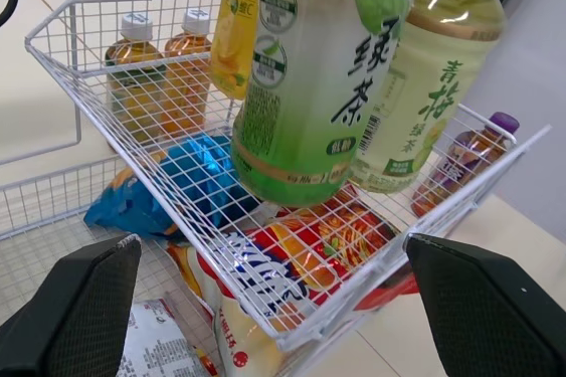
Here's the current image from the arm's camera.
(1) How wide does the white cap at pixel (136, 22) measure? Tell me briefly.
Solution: Roughly 2.7 cm.
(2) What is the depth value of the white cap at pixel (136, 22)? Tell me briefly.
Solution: Roughly 35.5 cm.
